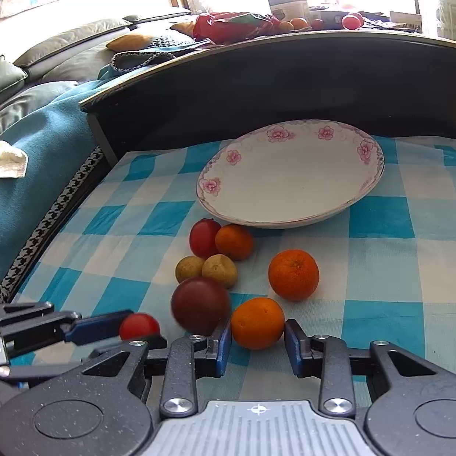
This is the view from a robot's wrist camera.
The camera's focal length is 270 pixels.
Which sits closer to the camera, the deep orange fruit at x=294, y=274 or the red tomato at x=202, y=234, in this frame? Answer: deep orange fruit
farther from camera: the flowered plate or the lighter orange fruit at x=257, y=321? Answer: flowered plate
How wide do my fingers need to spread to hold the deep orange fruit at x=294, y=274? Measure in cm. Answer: 3.4
